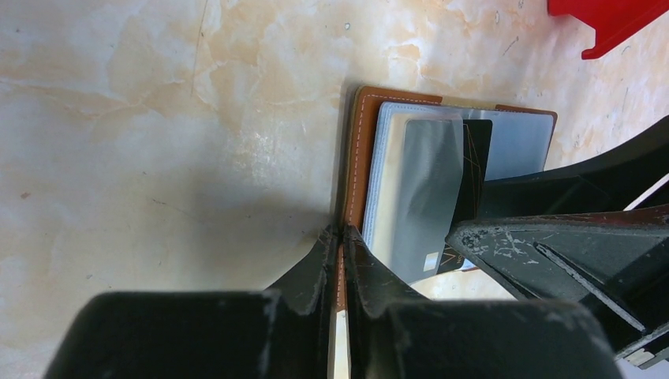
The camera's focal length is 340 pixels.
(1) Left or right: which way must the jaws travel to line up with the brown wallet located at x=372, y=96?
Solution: Going by the photo, right.
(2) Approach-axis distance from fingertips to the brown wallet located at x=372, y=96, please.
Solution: About 3.8 centimeters, forward only.
